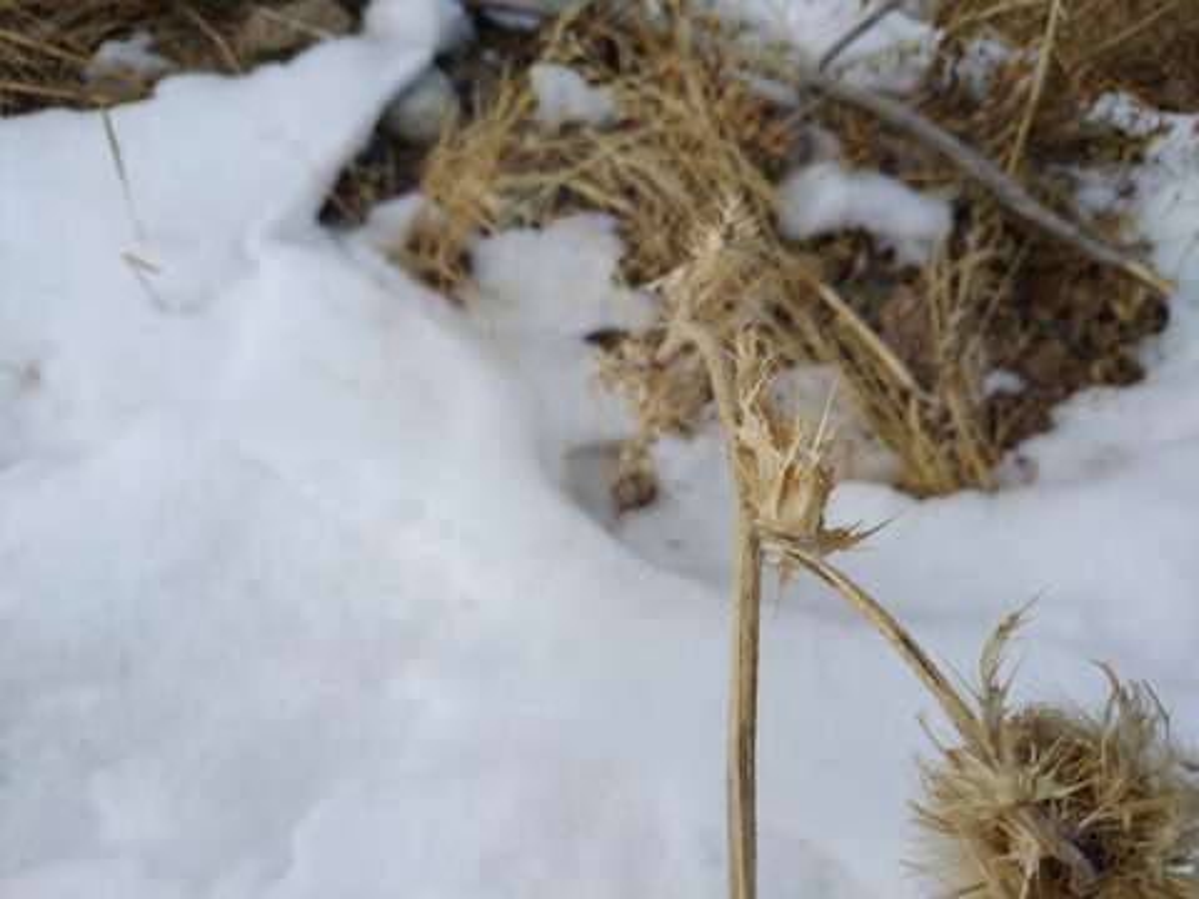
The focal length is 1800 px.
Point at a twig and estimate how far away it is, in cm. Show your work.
Position in the image: (980, 176)
Endpoints: (810, 71), (1170, 290)
Apparent size = √((1170 - 810)² + (290 - 71)²) = 421 px
True size ≈ 24.8 cm
Distance from the camera = focal length · true size / apparent size = 1800 · 24.8 / 421 = 106.0 cm
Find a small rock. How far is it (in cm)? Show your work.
Position in the image: (423, 108)
Endpoints: (388, 133), (453, 86)
Apparent size = √((453 - 388)² + (133 - 86)²) = 80 px
True size ≈ 4.8 cm
Distance from the camera = focal length · true size / apparent size = 1800 · 4.8 / 80 = 108.0 cm
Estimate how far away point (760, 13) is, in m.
1.125
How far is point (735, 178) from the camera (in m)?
1.048
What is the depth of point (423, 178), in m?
1.071
